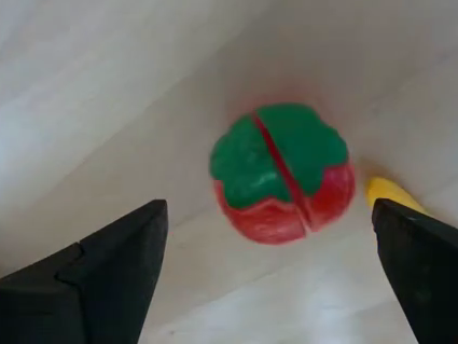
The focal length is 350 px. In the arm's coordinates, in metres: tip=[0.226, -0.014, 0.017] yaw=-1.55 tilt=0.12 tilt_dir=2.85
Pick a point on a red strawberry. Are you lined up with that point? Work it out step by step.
Red strawberry: at (281, 175)
Where the gripper would land: (260, 207)
Gap right in the picture ~ 0.007 m
Gap up in the picture ~ 0.011 m
Picture right, in the arm's axes = (cos(yaw), sin(yaw)) = (cos(-1.55), sin(-1.55)) = (0.021, -1.000)
Picture up, in the arm's axes = (-sin(yaw), cos(yaw)) = (1.000, 0.021)
Move = gap right * picture right + gap up * picture up = 0.007 * (0.021, -1.000) + 0.011 * (1.000, 0.021) = (0.011, -0.007) m
Goal = tip + move = (0.226, -0.014) + (0.011, -0.007) = (0.237, -0.021) m
Distance to move = sqrt(0.011**2 + (-0.007)**2) = 0.013 m
Lined up (within 0.02 m)? 0.013 < 0.02, so yes
